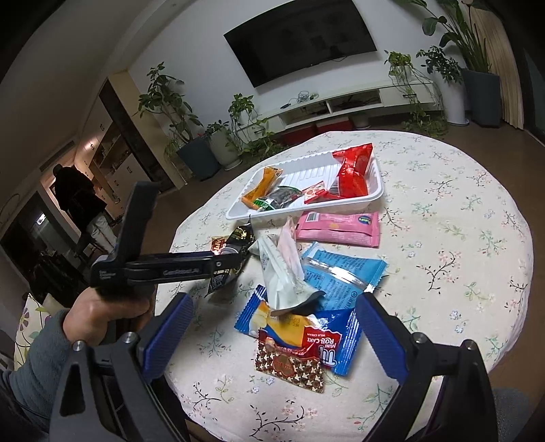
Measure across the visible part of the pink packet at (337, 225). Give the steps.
True size ≈ 3.8 cm
Edge pixels: (337, 214), (337, 243)
Size in pixels = 243 - 214 = 29 px
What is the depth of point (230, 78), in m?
1.796
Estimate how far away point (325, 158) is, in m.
0.424
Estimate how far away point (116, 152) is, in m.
2.758
